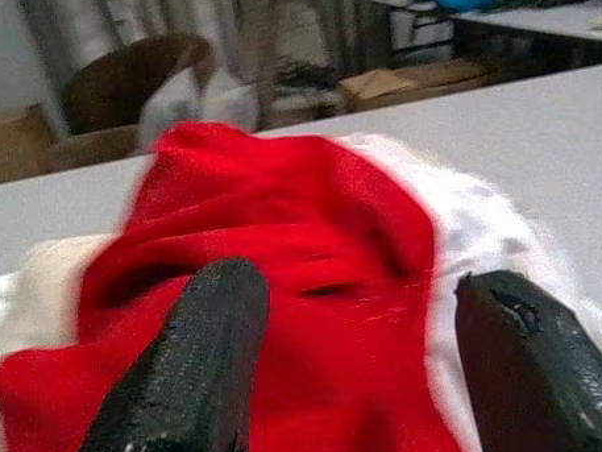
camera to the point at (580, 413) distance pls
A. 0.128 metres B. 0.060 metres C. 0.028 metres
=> B
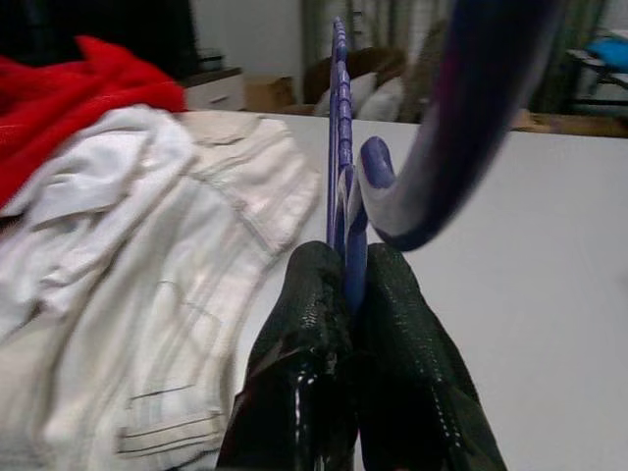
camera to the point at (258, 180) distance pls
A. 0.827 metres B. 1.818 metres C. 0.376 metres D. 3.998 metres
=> C
